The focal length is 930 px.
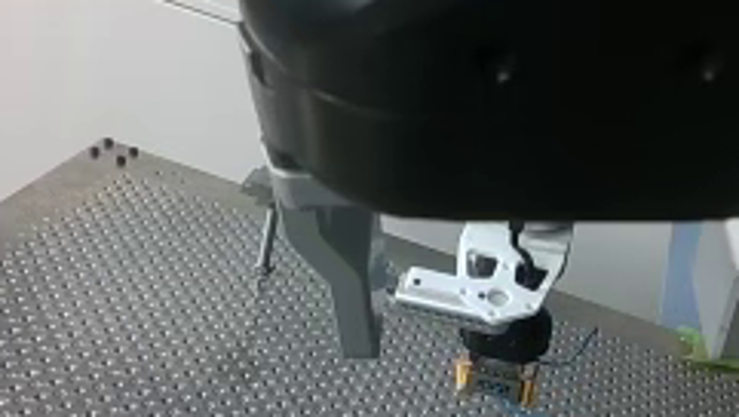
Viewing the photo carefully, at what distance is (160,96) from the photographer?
1.60 m

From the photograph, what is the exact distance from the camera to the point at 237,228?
101.0cm

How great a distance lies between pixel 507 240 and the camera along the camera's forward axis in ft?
2.06

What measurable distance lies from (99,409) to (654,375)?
539mm

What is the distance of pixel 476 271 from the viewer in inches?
24.82

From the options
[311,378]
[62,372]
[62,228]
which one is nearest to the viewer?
[62,372]

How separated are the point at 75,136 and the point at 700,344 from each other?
44.65 inches

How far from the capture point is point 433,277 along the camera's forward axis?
2.063ft

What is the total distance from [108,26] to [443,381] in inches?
38.67

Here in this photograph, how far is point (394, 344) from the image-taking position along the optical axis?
0.88 meters

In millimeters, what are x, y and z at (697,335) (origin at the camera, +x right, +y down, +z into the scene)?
(372, 143, 1021)

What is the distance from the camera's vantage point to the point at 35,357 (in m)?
0.76

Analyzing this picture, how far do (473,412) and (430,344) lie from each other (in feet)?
0.33

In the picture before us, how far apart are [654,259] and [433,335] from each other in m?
0.68

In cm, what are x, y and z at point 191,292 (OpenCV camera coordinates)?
(-16.3, 7.9, 88.4)

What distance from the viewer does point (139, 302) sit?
2.801 feet

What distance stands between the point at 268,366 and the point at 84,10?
956mm

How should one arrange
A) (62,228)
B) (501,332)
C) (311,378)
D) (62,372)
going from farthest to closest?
(62,228) > (311,378) > (62,372) > (501,332)

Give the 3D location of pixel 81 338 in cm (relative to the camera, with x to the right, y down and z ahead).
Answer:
(-23.5, 10.8, 79.4)

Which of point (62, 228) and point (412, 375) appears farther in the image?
point (62, 228)

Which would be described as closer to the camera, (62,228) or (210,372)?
(210,372)

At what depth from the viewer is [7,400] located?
713mm
